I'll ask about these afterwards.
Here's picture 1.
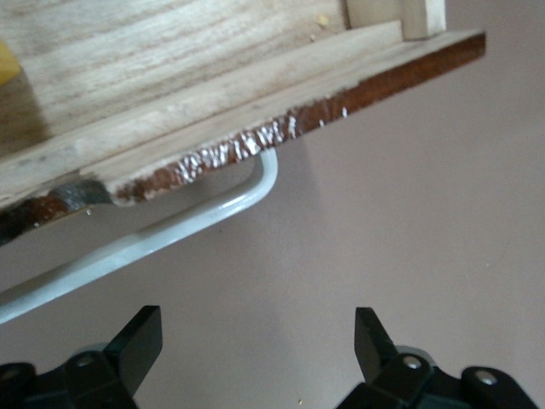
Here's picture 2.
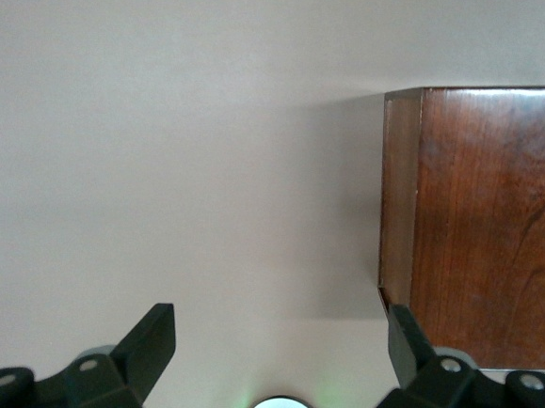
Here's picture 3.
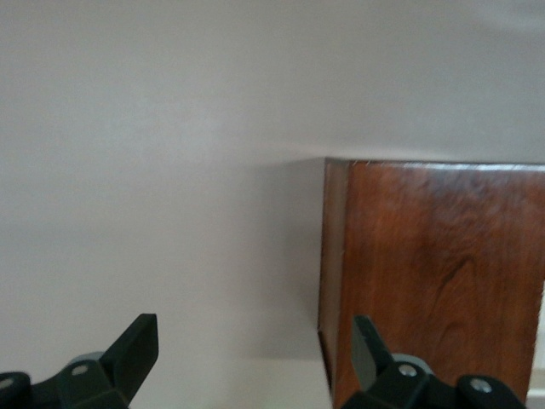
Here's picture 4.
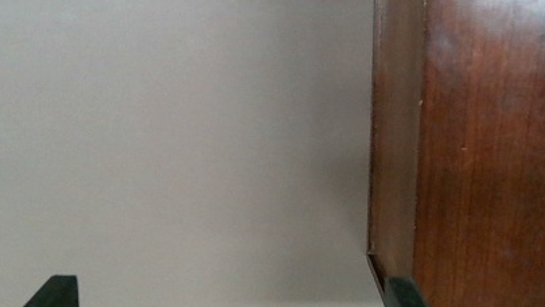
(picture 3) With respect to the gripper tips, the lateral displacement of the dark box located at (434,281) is 212 millimetres right.
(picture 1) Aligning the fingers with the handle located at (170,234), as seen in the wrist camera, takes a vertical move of 49 millimetres up.
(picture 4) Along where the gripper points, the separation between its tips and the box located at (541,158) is 259 millimetres.
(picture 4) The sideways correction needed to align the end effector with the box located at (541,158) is 236 millimetres right.
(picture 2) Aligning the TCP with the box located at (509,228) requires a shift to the right.
